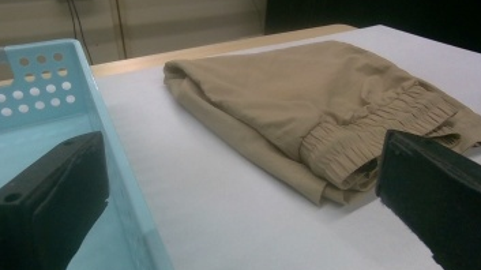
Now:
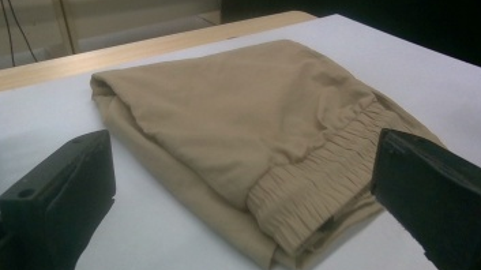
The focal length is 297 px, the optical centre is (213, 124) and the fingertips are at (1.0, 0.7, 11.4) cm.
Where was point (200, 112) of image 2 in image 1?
[257, 91]
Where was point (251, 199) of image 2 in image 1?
[304, 146]
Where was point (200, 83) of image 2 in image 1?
[255, 72]
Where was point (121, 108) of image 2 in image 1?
[191, 85]
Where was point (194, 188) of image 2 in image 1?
[254, 142]
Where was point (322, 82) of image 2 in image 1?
[365, 72]
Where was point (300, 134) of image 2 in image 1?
[345, 109]
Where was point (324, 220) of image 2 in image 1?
[369, 159]
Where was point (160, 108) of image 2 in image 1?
[223, 86]
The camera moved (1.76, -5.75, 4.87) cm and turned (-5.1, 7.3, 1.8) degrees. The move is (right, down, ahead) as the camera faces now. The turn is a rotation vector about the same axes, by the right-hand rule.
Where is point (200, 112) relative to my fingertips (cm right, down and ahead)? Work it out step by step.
Match in image 1: (257, 91)
Lens distortion: small
With the camera's turn undone = (257, 91) rotated by (5.1, -7.3, -1.8) degrees = (218, 64)
Shift in y = 64 - 112 = -48 px
Pixels from centre = 64 - 124 = -60 px
Depth = (focal length * move down - pixels from centre * move ahead) / shift = (297 * (-5.75) - (-60) * 4.87) / (-48) = (-1707.75 - (-292.2)) / (-48) = -1415.55 / (-48) = 29.5 cm
Right of the camera = (x - centre x) * depth / focal length = (200 - 213) * 29.5 / 297 = -1.3 cm
Down from the camera = (y - centre y) * depth / focal length = (112 - 124) * 29.5 / 297 = -1.2 cm
Offset = (right, down, depth) - fingertips = (-1.3, -1.2, 29.5) - (1.0, 0.7, 11.4) = (-2.3, -1.9, 18.1) cm
Would closing now pinch that exact spot? no
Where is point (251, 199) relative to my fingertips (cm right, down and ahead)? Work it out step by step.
Match in image 1: (304, 146)
Lens distortion: small
With the camera's turn undone = (304, 146) rotated by (5.1, -7.3, -1.8) degrees = (264, 117)
Shift in y = 117 - 199 = -82 px
Pixels from centre = 117 - 124 = -7 px
Depth = (focal length * move down - pixels from centre * move ahead) / shift = (297 * (-5.75) - (-7) * 4.87) / (-82) = (-1707.75 - (-34.09)) / (-82) = -1673.66 / (-82) = 20.4 cm
Right of the camera = (x - centre x) * depth / focal length = (251 - 213) * 20.4 / 297 = 2.6 cm
Down from the camera = (y - centre y) * depth / focal length = (199 - 124) * 20.4 / 297 = 5.2 cm
Offset = (right, down, depth) - fingertips = (2.6, 5.2, 20.4) - (1.0, 0.7, 11.4) = (1.6, 4.5, 9.0) cm
Would closing now pinch that exact spot? no
